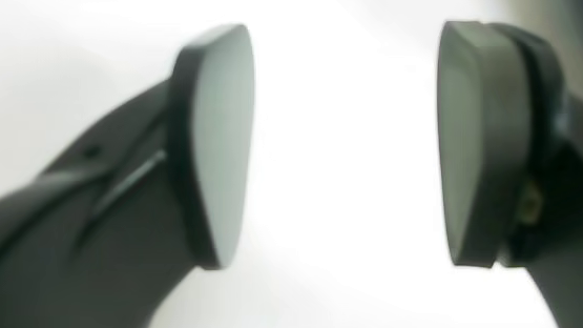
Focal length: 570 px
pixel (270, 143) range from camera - 7.4 in
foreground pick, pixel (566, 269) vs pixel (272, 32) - pixel (566, 269)
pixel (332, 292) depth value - 7.1 in
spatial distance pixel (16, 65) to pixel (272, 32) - 3.2 in
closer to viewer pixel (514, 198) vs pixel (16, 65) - pixel (514, 198)
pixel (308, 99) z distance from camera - 7.4 in
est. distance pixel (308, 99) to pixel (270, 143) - 0.7 in
